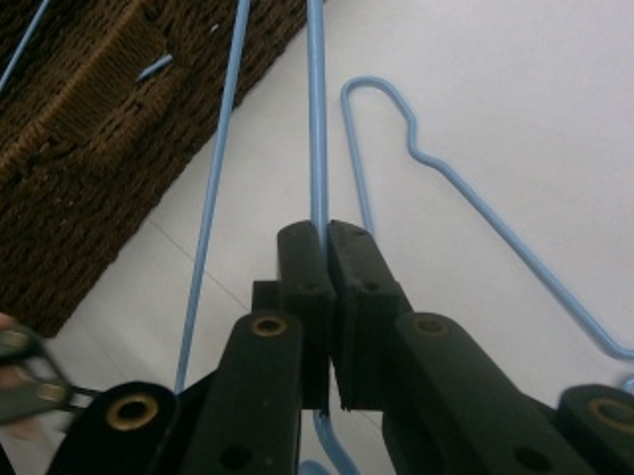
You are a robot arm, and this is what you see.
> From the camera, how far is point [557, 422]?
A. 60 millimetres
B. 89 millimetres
A.
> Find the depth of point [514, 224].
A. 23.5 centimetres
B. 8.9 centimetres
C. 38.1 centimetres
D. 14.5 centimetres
A.
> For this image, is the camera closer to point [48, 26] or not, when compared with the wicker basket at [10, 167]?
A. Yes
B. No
B.
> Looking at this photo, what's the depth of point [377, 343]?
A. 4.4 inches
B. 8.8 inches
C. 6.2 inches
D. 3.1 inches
D.
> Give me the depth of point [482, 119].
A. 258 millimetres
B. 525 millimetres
A.
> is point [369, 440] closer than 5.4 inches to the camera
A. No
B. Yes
A.
